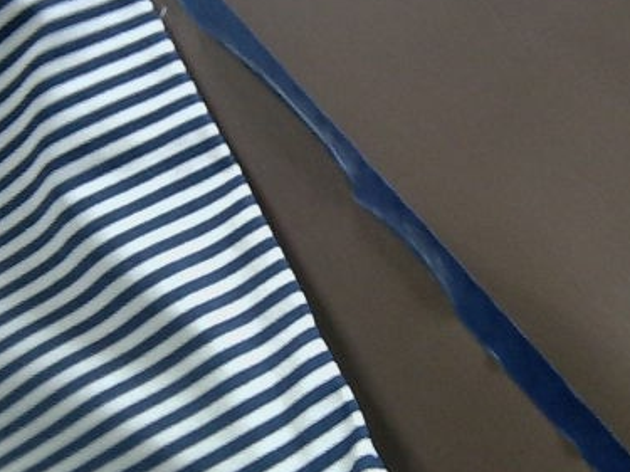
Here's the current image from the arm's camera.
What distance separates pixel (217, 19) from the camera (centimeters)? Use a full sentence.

The distance between the lens and pixel (217, 19) is 21.2cm.

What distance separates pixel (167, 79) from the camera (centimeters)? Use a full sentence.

The distance between the lens and pixel (167, 79) is 21.6cm.

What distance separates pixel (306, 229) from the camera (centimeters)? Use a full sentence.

The distance between the lens and pixel (306, 229) is 21.2cm.

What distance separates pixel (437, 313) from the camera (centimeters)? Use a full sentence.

The distance between the lens and pixel (437, 313) is 21.0cm.

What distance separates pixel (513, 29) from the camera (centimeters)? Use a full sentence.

The distance between the lens and pixel (513, 29) is 20.4cm.

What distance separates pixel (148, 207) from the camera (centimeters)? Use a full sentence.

The distance between the lens and pixel (148, 207) is 21.6cm.

